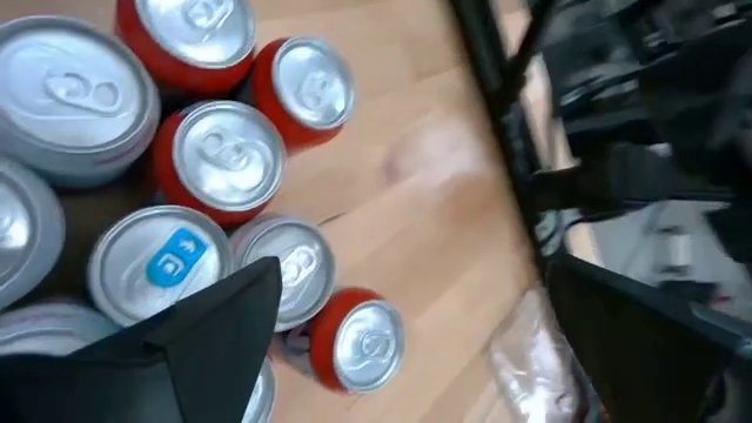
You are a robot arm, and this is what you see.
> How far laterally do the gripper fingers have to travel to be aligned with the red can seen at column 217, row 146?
Left by 3.3 in.
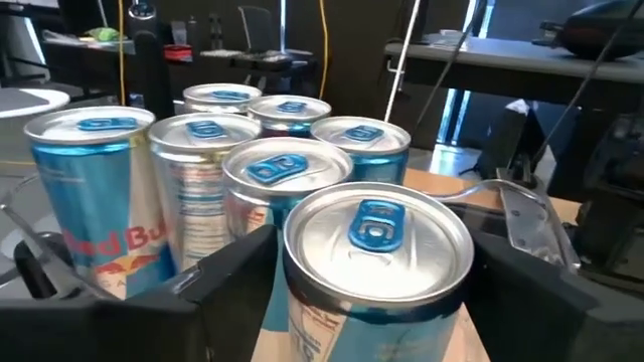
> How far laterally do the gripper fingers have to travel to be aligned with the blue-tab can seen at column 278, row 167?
Left by 1.2 in.
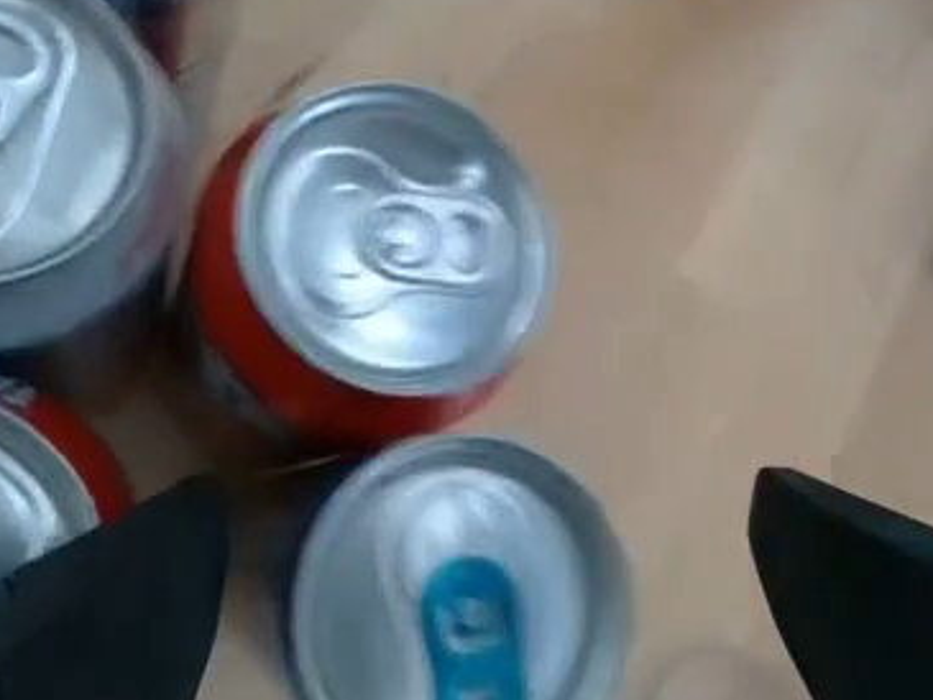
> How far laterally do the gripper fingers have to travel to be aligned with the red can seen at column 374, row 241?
Left by 0.7 in.
